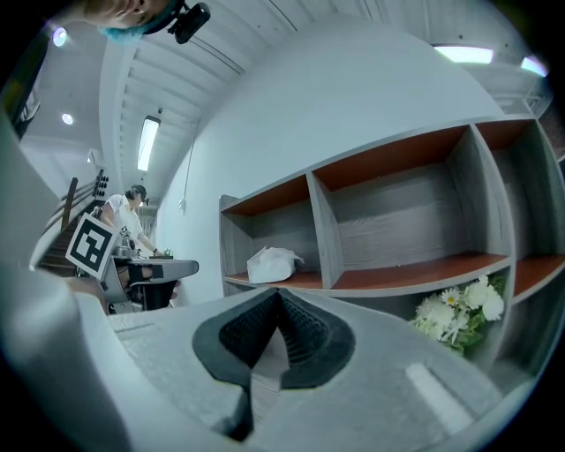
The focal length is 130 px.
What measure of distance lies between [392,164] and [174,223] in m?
1.791

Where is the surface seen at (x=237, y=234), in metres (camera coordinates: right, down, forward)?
(-0.152, 0.032, 0.431)

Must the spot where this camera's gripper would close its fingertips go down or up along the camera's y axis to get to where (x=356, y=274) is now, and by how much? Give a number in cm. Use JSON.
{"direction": "down", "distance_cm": 4.9}

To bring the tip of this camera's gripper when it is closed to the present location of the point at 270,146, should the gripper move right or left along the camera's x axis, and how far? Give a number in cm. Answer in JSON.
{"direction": "left", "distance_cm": 4.1}

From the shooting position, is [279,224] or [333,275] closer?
[333,275]

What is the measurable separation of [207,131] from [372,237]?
1487 mm

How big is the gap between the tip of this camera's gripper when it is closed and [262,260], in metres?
0.189

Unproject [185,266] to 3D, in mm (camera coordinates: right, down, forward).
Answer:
(-141, 60, 165)

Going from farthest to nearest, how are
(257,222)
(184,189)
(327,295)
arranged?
1. (184,189)
2. (257,222)
3. (327,295)

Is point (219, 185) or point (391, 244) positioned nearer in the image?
point (391, 244)

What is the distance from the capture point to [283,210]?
41.4 cm

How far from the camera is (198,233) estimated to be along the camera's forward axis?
82.0 centimetres

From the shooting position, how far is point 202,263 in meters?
0.753

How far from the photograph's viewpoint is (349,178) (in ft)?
0.870

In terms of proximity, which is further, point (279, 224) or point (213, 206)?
point (213, 206)

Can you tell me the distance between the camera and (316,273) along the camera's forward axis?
1.034 feet

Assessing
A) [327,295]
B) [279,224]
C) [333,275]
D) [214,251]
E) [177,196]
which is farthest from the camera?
[177,196]

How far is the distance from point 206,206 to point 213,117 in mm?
932

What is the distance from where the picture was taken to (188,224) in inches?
37.83

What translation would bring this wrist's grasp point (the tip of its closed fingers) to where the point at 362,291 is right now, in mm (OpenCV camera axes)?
(120, 43, 55)

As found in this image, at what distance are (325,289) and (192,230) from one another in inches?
40.61

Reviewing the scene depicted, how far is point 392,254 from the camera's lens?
0.236 metres

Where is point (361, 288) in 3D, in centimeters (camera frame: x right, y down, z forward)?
(11.5, 9.3, 16.8)

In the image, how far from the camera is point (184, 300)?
987 millimetres

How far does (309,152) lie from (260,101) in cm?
51.9

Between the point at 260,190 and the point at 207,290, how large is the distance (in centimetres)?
75.8

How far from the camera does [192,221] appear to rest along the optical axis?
0.904 meters
